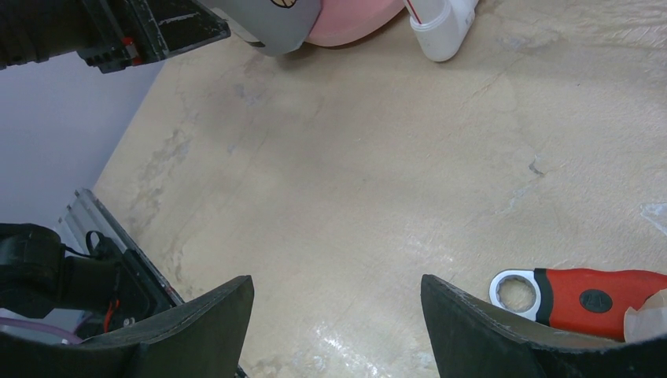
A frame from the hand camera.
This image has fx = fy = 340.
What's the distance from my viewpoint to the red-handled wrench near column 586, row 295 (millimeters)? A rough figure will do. 187 mm
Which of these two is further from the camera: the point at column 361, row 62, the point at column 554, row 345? The point at column 361, row 62
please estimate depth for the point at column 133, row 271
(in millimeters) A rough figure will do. 451 mm
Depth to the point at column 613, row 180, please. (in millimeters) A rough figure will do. 209 mm
